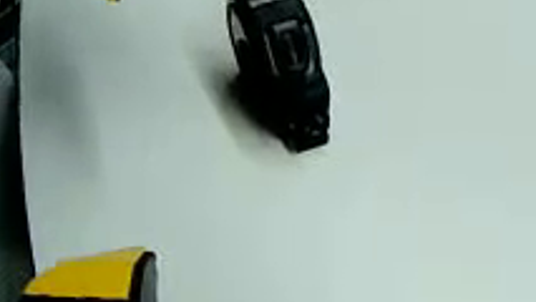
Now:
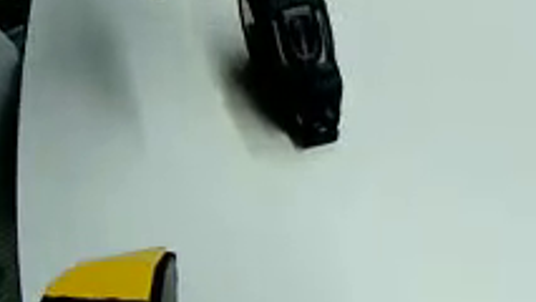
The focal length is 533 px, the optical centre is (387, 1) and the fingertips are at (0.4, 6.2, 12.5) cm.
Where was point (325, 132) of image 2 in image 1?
[317, 136]
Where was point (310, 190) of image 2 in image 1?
[304, 194]
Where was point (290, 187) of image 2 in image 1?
[284, 192]
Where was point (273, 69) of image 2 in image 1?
[263, 80]
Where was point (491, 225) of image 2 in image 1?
[479, 218]
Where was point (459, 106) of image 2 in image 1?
[439, 109]
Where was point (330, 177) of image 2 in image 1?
[323, 181]
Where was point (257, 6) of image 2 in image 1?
[248, 23]
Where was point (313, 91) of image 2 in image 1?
[303, 99]
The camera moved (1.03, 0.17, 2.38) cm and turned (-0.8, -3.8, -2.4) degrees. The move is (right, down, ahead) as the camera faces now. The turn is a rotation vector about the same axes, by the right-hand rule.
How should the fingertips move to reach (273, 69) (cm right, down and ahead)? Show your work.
Match in image 1: (263, 80)
Lens distortion: small
Without the rotation = (263, 80) rotated by (0.8, 3.8, 2.4) degrees = (297, 67)
Shift in x = 297 − 273 = 24 px
Pixels from centre = 297 − 387 = -90 px
Depth = (focal length × move right − pixels from centre × move ahead) / shift = (533 × 1.03 − (-90) × 2.38) / 24 = (548.99 − (-214.2)) / 24 = 763.19 / 24 = 31.8 cm
Right of the camera ≈ -7.0 cm
Down from the camera ≈ 4.1 cm
Offset = (right, down, depth) − fingertips = (-7.0, 4.1, 31.8) − (0.4, 6.2, 12.5) = (-7.4, -2.1, 19.3) cm
Between the fingers? no
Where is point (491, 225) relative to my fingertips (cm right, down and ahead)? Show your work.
Match in image 1: (479, 218)
Lens distortion: too large to triangulate
Depth by eye ≈ 26.7 cm
Right of the camera ≈ 5.7 cm
Down from the camera ≈ 12.1 cm
Offset = (right, down, depth) − fingertips = (5.7, 12.1, 26.7) − (0.4, 6.2, 12.5) = (5.3, 5.9, 14.2) cm
Between the fingers? no
